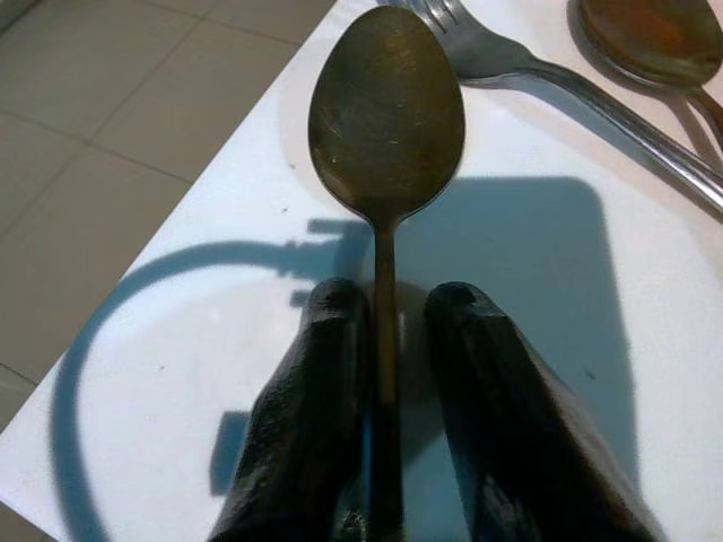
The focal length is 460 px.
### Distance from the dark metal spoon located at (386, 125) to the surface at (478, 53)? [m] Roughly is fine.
0.04

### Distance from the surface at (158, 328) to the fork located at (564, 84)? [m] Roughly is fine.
0.12

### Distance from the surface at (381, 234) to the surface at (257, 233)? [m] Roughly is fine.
0.03

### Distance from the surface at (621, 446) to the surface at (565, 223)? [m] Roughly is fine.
0.05

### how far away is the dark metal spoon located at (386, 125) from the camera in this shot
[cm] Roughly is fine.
12

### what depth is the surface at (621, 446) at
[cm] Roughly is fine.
9

